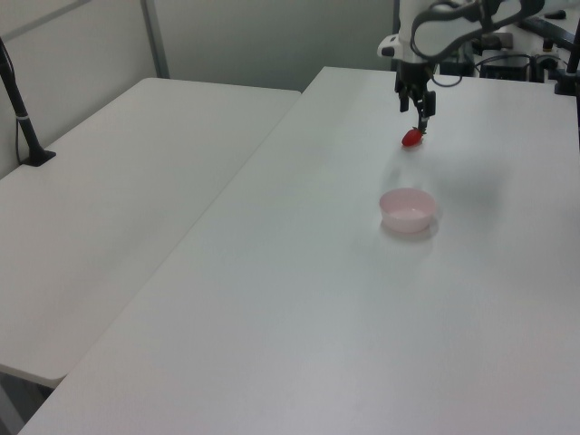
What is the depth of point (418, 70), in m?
1.247
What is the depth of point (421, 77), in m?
1.259
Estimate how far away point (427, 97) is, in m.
1.258
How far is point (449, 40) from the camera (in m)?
1.059
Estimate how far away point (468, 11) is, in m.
1.016
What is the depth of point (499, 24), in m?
1.001
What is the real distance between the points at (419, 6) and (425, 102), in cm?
21.5
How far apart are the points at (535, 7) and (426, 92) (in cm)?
33.4
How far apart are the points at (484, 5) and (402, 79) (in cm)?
30.6
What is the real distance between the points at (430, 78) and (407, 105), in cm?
13.1
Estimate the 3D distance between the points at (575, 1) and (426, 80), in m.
0.366
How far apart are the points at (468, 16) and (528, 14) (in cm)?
10.3
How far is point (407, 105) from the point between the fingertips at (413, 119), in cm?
4.7
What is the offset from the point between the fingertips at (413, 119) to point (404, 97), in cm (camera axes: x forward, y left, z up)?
0.7, 2.1, 5.5
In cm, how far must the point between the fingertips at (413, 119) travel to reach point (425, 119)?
6.0
